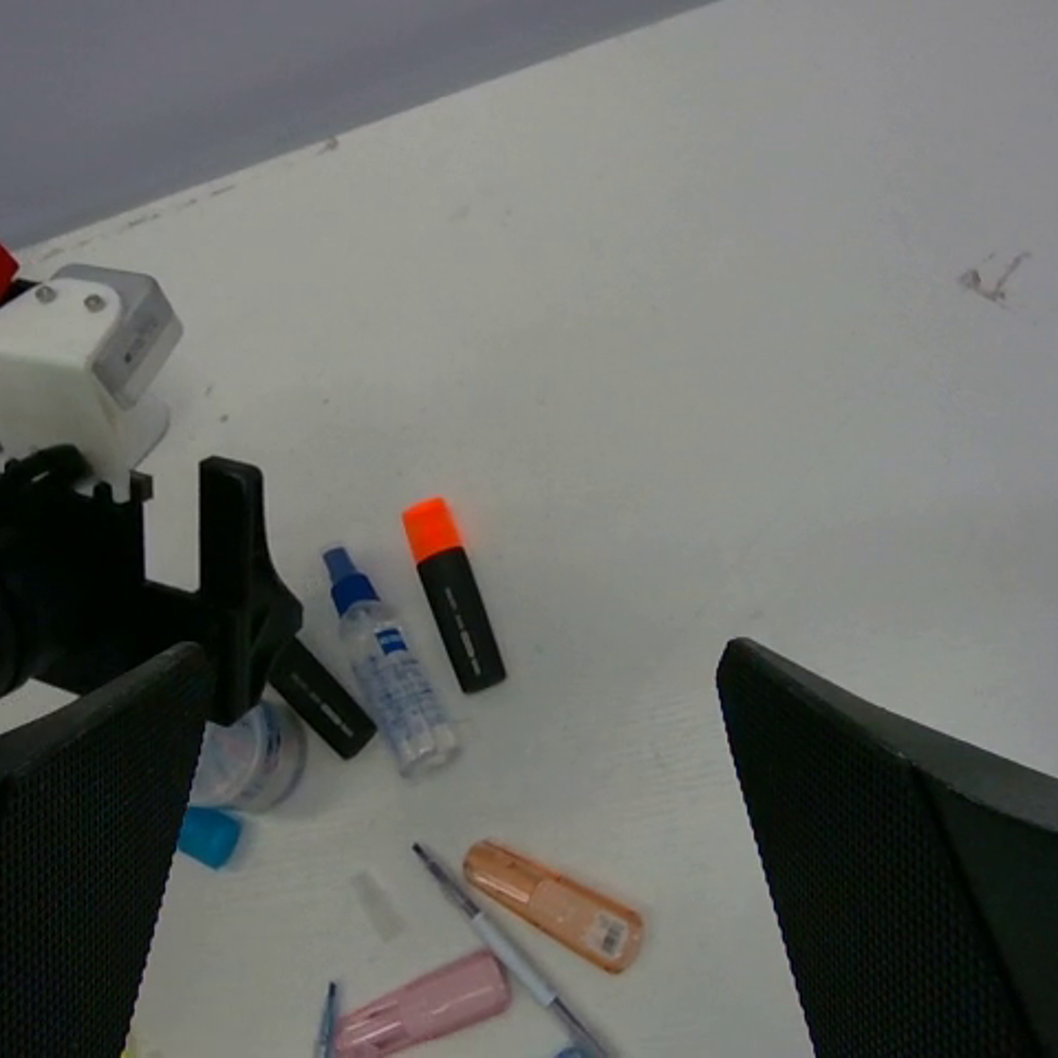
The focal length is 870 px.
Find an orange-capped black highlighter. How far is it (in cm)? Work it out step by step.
Position in the image: (437, 545)
Endpoints: (422, 504), (485, 687)
Span in pixels = √((485 − 422)² + (687 − 504)²) = 194 px
Physical span ≈ 10.4 cm
Distance = focal length × physical span / span in pixels = 870 × 10.4 / 194 = 46.6 cm
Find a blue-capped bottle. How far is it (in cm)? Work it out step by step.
Position in the image: (393, 682)
Endpoints: (326, 550), (435, 769)
Span in pixels = √((435 − 326)² + (769 − 550)²) = 245 px
Physical span ≈ 12.9 cm
Distance = focal length × physical span / span in pixels = 870 × 12.9 / 245 = 45.8 cm
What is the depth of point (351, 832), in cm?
43.1
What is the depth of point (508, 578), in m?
0.455
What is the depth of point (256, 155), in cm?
63.1
